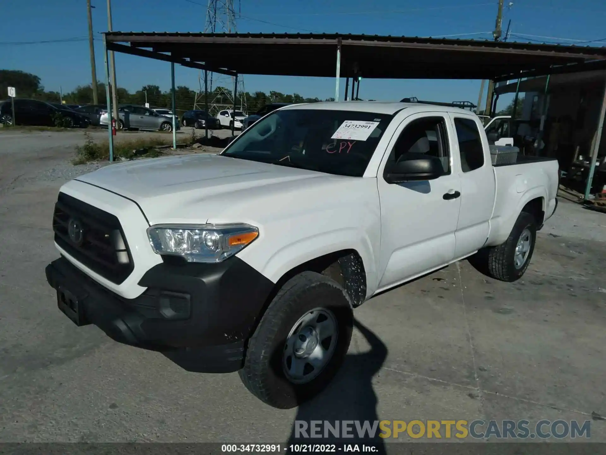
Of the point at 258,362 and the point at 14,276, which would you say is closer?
the point at 258,362

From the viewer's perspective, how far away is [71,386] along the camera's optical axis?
10.0ft

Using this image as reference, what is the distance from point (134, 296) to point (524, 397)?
2654 mm

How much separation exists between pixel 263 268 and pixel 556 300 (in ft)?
12.5

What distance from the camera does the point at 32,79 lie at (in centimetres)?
7931

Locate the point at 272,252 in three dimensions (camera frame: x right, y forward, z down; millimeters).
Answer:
(-169, 2584, 139)

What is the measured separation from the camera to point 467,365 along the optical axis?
141 inches

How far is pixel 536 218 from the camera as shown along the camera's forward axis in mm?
5566

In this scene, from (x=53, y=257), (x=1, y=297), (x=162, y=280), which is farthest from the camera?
(x=53, y=257)

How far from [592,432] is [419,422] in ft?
3.54

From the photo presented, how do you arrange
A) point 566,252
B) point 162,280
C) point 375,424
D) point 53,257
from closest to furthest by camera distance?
point 162,280 → point 375,424 → point 53,257 → point 566,252

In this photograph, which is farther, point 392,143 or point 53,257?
point 53,257

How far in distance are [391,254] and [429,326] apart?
3.51ft

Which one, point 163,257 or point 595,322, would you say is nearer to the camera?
point 163,257

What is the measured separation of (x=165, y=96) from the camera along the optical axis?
59375 millimetres

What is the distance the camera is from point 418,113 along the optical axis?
3.87 metres

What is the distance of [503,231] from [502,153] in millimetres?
833

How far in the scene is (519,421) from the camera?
2.97 metres

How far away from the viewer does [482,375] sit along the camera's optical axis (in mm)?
3453

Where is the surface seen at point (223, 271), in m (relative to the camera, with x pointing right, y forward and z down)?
(-0.41, 2.40, 0.23)

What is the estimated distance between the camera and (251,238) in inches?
99.3

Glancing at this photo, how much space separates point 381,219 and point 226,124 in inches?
1304

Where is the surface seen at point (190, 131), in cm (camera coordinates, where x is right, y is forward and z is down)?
(-771, 3181, -657)
